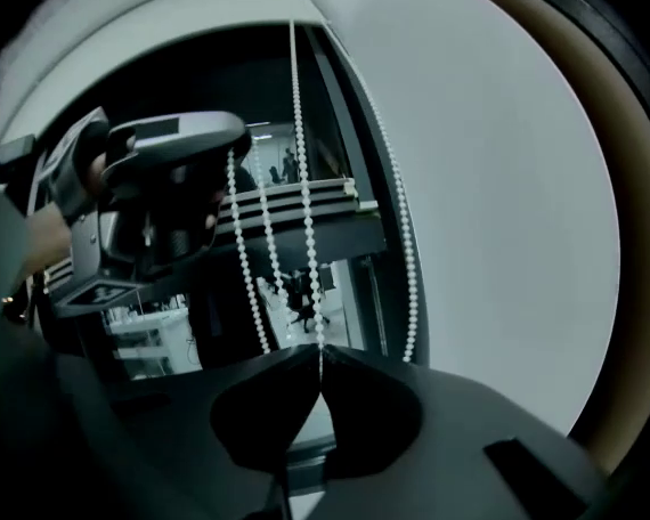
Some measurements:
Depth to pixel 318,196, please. 26.7 centimetres
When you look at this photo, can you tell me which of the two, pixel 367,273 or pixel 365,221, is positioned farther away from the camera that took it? pixel 367,273
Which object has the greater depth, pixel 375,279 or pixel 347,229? pixel 375,279
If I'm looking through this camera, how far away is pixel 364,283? 42.4 centimetres
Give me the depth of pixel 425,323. 25.5 centimetres
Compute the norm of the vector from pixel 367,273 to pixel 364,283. 4.1 centimetres
